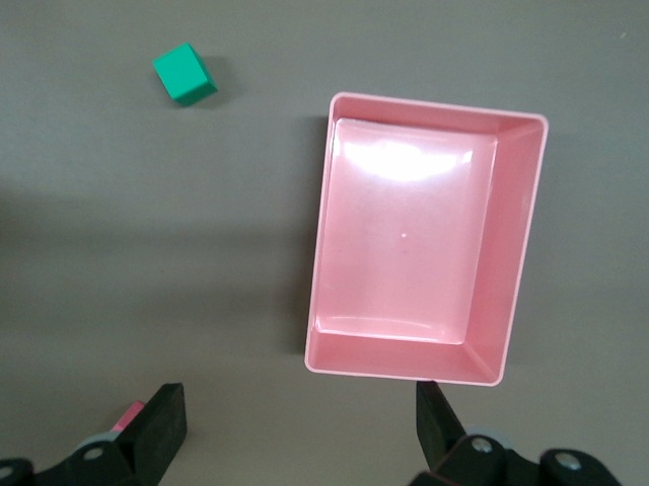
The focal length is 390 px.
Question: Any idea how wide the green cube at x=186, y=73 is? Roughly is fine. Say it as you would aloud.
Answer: five centimetres

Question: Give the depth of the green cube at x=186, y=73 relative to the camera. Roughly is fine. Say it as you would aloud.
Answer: forty-six centimetres

